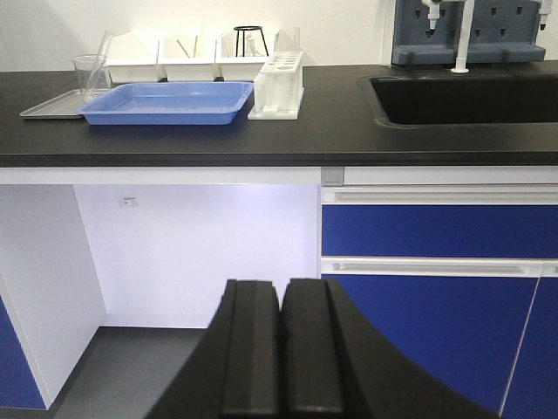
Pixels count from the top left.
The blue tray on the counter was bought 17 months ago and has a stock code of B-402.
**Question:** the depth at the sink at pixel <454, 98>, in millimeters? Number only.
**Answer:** 1135

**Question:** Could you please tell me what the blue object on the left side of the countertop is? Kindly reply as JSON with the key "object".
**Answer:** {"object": "tray"}

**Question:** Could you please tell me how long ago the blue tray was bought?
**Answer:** The blue tray was bought 17 months ago.

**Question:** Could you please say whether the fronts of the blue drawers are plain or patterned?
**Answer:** Plain, solid blue

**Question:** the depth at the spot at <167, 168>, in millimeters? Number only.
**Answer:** 720

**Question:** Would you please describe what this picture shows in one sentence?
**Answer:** A dark-topped laboratory-style bench with blue drawers and cupboards holds a blue tray, white containers and a sink, with the dark gripper fingers in the foreground.

